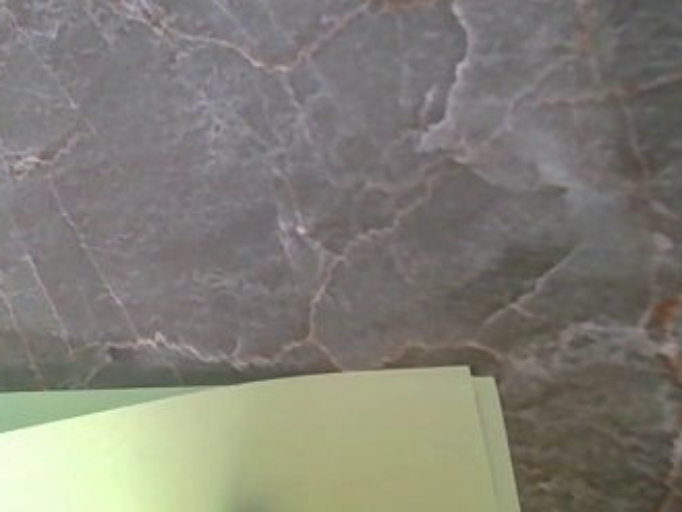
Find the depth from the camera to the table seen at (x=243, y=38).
7.8 cm.

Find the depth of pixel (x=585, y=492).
7.4 cm.

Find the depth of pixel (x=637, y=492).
7.2 cm.

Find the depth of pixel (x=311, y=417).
8.3 cm.

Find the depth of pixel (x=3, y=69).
9.1 cm.

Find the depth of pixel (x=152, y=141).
8.5 cm.

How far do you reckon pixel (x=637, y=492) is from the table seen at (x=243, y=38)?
5.4 cm.

